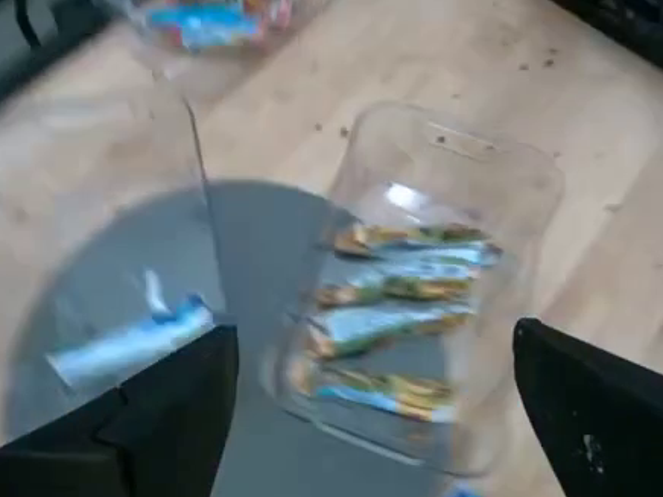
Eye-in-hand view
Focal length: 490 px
**Question:** Please report the distance between the lens and the surface at (87, 5). (in inches)
**Answer:** ~20.4 in

**Question:** Calculate the distance from the surface at (339, 248) to the surface at (262, 269). (in inches)
**Answer:** ~2.9 in

**Question:** Quick one: depth of the surface at (40, 85) (inches)?
**Answer:** ~19.6 in

**Question:** What distance is the surface at (642, 309) from the camera at (inches)?
**Answer:** ~18.3 in

